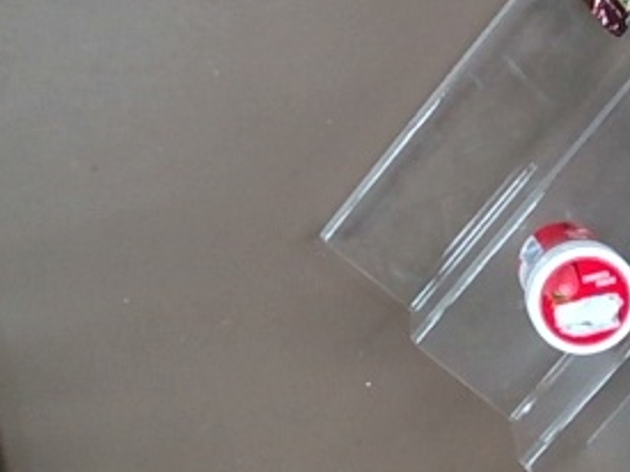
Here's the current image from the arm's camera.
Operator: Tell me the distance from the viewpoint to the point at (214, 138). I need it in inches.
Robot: I'd say 23.7 in.
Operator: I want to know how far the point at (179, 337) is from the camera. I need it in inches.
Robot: Around 24.8 in.
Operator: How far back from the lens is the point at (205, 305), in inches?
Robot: It's about 24.5 in away.
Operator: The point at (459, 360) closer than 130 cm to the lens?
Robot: yep
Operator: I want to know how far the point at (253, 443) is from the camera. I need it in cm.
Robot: About 63.6 cm from the camera.
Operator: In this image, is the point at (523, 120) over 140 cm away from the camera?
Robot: nope
